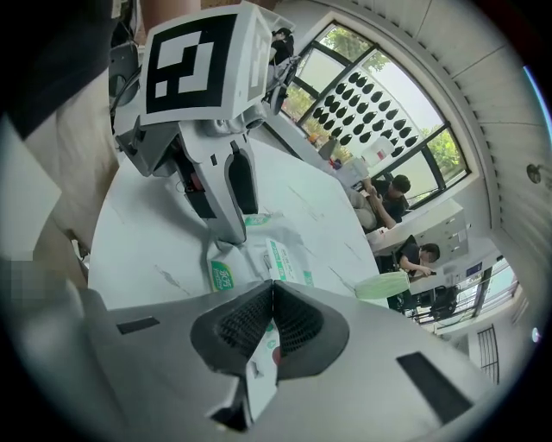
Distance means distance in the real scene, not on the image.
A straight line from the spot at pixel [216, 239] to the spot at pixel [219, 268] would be 33 millimetres long.
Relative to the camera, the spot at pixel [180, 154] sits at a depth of 90 millimetres.
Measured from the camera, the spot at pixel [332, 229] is 339 millimetres away.
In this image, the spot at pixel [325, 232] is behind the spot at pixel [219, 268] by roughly 187 millimetres.
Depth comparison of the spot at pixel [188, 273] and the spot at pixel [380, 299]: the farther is the spot at pixel [380, 299].
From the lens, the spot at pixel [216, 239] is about 140 millimetres away.
